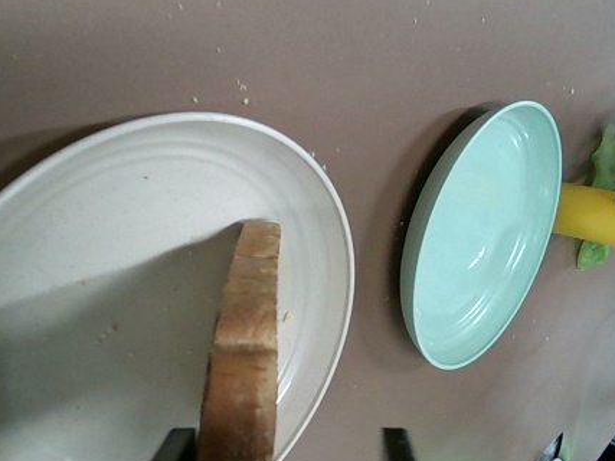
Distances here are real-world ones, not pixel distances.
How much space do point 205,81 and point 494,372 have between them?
448 millimetres

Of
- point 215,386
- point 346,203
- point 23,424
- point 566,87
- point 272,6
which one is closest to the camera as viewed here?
point 215,386

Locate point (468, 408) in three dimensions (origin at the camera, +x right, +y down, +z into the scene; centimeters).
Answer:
(15.7, 17.3, 53.3)

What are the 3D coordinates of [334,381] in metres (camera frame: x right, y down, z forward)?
(0.018, 0.097, 0.356)

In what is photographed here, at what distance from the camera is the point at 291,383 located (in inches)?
11.91

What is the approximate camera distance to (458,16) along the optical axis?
0.334 m

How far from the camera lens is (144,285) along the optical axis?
22.6cm

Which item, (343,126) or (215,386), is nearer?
(215,386)

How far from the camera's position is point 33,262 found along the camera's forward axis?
19.1cm

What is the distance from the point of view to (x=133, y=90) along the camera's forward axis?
208 millimetres

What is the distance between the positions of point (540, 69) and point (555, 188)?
0.095m

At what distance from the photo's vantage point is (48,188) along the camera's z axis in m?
0.181

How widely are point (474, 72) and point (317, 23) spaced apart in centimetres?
14.9

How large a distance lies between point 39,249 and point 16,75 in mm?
57

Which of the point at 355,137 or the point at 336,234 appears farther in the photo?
the point at 355,137

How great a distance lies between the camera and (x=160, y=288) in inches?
9.17

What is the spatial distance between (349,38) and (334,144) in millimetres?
53

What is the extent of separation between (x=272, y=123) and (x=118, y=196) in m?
0.083

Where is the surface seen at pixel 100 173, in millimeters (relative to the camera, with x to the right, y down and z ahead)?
(-72, -20, 195)

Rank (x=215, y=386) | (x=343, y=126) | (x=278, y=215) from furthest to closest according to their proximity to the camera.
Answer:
(x=343, y=126), (x=278, y=215), (x=215, y=386)

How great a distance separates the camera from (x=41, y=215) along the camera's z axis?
0.186m

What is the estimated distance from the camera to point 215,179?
0.235m
